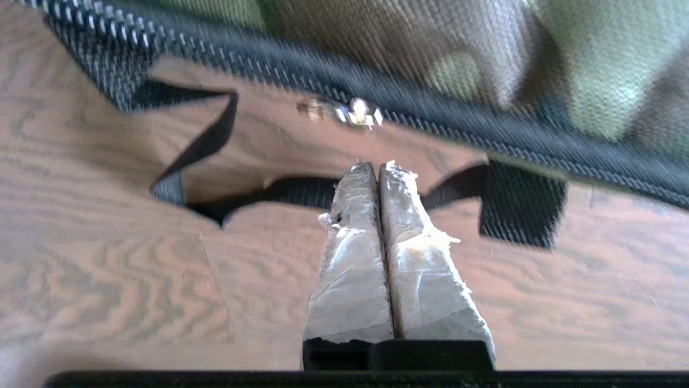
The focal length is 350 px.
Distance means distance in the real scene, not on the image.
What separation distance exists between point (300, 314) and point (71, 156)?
226 mm

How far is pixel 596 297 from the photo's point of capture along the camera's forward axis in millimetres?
274

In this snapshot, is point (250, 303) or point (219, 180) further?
point (250, 303)

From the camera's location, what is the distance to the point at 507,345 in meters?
0.307

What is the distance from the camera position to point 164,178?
0.261 m

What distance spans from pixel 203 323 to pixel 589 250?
0.338 meters

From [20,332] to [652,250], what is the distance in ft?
1.946

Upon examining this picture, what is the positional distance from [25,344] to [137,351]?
0.432ft

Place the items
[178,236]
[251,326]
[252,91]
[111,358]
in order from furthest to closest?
[111,358], [251,326], [178,236], [252,91]

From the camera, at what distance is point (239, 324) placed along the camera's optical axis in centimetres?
33.1

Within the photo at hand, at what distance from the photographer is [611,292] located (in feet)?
0.888

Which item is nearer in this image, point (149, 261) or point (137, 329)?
point (149, 261)

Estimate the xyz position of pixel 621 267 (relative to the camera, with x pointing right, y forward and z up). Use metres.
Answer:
(0.208, 0.259, -0.051)

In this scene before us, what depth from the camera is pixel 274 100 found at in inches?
9.13

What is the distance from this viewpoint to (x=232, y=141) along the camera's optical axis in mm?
249

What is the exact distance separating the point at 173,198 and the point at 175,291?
10.0cm

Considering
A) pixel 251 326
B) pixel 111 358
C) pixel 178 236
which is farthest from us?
pixel 111 358

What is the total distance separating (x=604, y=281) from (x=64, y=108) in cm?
42.6

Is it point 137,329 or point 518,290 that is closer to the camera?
point 518,290

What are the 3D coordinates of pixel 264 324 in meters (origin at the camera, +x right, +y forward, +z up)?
(-0.077, 0.327, -0.119)

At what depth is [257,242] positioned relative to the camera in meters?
0.285

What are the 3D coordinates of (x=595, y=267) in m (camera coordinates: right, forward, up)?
(0.190, 0.262, -0.052)

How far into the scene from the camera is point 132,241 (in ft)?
0.984
